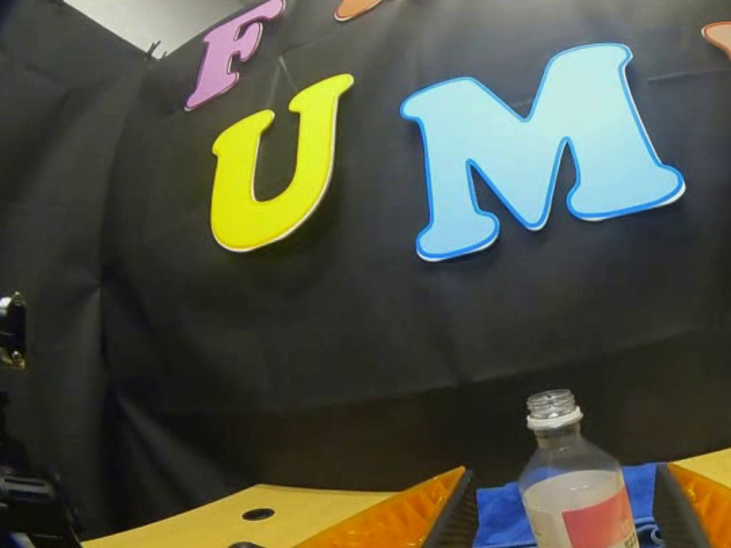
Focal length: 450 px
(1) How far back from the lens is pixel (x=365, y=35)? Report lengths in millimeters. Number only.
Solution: 762
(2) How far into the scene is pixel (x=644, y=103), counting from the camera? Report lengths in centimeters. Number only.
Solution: 46.7
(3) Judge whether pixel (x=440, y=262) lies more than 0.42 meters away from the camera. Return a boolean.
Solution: true
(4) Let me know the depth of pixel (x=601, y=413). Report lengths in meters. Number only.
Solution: 0.457
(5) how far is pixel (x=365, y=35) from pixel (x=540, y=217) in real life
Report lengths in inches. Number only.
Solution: 22.6
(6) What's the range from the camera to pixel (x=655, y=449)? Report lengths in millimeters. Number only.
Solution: 416
